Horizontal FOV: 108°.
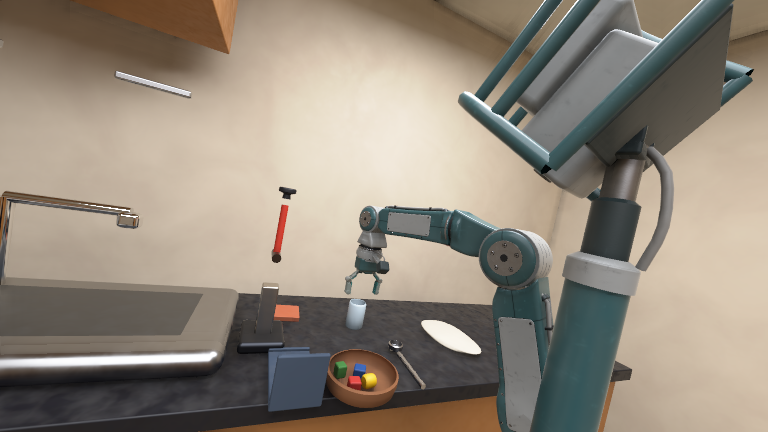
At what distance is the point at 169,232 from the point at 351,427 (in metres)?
1.163

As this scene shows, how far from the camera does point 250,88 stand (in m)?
1.365

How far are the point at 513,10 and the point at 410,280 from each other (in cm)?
170.1

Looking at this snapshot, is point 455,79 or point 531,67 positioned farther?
point 455,79

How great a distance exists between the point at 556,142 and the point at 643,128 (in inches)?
2.49

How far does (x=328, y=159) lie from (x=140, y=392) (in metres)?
1.178

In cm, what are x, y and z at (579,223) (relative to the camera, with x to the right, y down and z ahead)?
(144.6, 5.5, 210.0)

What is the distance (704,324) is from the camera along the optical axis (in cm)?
145.3

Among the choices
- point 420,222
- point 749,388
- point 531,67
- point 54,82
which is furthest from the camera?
point 749,388

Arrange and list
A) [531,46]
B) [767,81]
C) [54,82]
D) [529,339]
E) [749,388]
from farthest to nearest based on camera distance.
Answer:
[531,46]
[767,81]
[749,388]
[54,82]
[529,339]

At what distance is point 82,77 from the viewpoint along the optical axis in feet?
3.739

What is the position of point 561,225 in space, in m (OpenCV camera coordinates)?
(1.389, 0.074, 2.223)

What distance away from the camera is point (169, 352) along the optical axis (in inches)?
26.51

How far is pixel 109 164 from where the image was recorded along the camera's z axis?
3.948ft

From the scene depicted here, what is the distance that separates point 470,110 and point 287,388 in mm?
682

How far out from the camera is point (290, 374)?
2.100 ft

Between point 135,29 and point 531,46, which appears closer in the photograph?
point 135,29

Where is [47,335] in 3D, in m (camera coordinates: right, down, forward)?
(-0.764, 0.271, 0.645)

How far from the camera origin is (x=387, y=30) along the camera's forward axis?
1.581 m

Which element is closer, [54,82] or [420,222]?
[420,222]

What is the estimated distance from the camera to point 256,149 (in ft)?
4.616

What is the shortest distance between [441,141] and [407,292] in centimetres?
99.0

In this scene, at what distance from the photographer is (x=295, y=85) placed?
143.8cm
